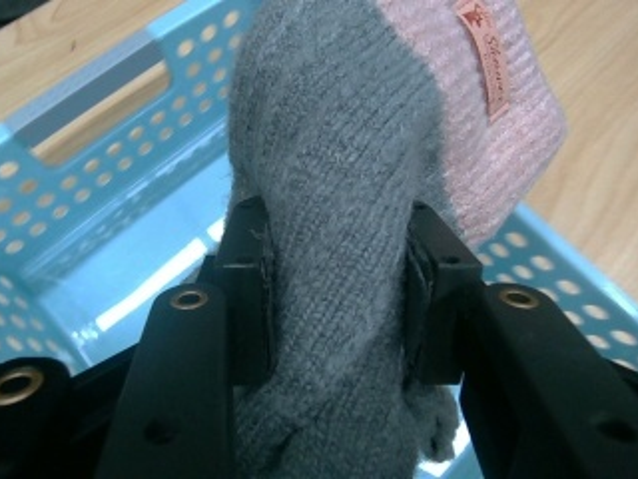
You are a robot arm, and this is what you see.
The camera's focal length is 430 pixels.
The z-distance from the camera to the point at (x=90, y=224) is 26 centimetres.
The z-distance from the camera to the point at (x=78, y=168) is 23 centimetres.
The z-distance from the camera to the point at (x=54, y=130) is 20 centimetres.
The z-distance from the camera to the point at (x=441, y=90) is 10 centimetres.
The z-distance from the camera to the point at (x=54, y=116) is 20 centimetres.
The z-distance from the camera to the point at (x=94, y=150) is 23 centimetres.
